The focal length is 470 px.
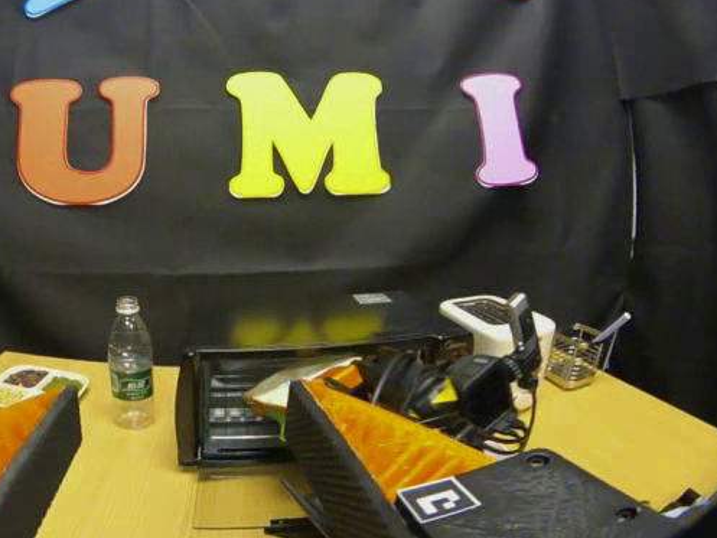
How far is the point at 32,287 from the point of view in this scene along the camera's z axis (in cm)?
76.5

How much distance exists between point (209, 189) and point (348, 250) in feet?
1.022

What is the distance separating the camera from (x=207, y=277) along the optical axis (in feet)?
2.887

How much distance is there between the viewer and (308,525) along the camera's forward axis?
1.363 ft

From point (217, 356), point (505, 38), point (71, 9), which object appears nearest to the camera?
point (217, 356)

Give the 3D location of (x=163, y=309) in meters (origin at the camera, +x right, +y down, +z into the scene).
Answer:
(-0.382, 0.101, 0.865)

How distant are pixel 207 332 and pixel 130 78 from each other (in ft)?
2.069

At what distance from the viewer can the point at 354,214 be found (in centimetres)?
94.1

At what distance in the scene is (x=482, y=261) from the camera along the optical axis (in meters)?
1.025

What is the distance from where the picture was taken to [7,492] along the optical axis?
0.224 ft

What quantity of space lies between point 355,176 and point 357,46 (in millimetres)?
323

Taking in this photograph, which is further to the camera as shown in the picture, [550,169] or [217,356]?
[550,169]

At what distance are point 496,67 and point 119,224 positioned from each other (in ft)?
3.091

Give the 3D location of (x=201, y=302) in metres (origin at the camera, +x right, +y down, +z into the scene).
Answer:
(-0.309, 0.080, 0.885)

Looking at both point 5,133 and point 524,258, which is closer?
point 5,133

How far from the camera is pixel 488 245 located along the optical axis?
1025mm

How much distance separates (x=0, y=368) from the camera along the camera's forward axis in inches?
24.70
